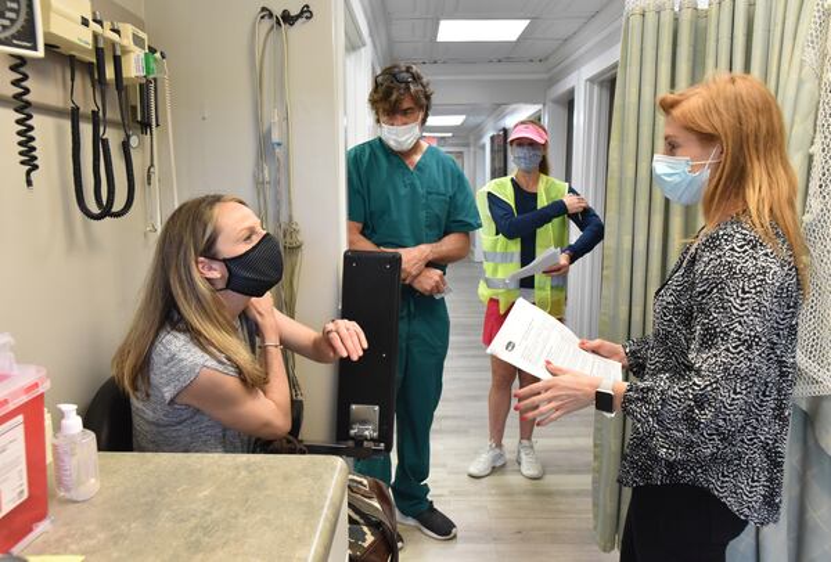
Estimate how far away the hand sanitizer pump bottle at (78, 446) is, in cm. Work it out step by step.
Edges: (72, 404), (78, 501)
Real span ≈ 14.0 cm
Span in pixels = sqrt((78 - 72)^2 + (501 - 404)^2) = 97 px
Focal length ≈ 580 px
Distance = focal length * real span / span in pixels = 580 * 14.0 / 97 = 83.7 cm
